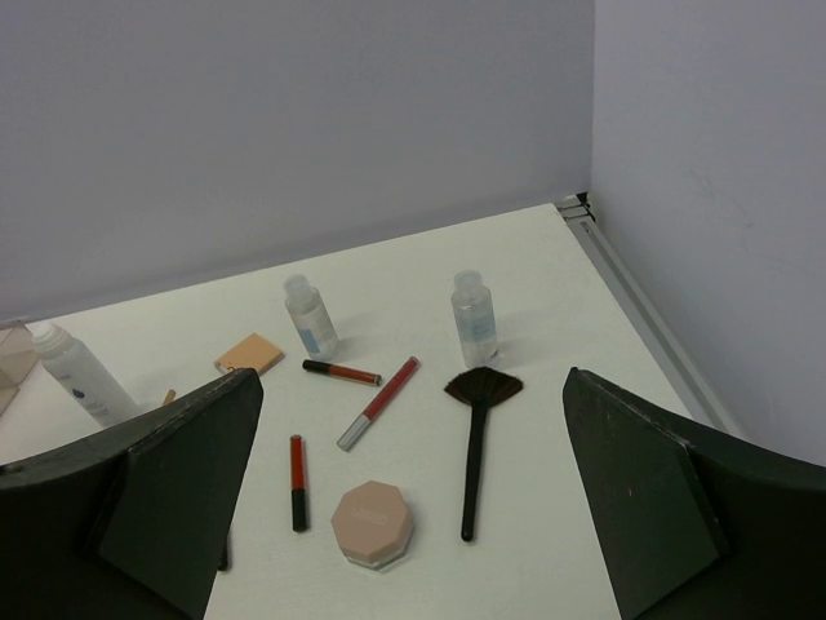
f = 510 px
The pink round compact appears at a camera distance of 16.5 in.
Side to side, the width of the pink round compact is about 2.5 in.
Along the camera's viewing axis, the fan brush is 20.8 in out.
